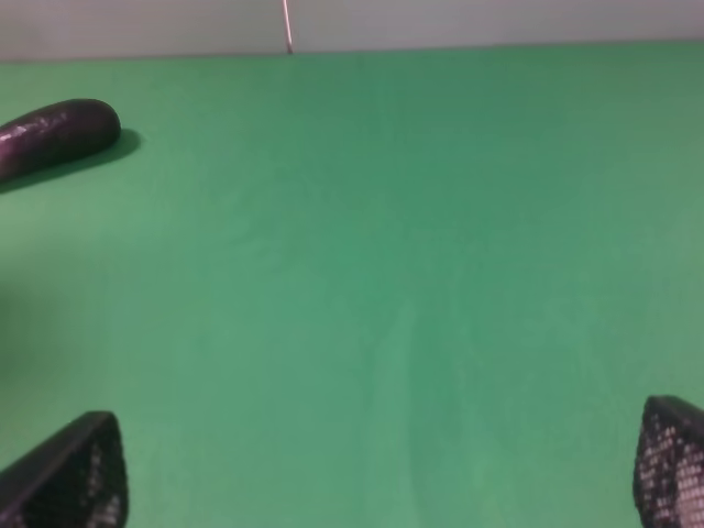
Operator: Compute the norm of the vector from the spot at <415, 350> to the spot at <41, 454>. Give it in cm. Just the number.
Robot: 34.0
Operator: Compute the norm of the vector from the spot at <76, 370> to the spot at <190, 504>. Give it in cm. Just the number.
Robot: 12.4
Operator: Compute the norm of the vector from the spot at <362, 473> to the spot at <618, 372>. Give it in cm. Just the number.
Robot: 17.0
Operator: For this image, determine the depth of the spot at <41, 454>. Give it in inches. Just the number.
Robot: 3.9
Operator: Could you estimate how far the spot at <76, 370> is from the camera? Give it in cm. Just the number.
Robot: 42.7
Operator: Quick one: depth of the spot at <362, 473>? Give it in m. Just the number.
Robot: 0.373
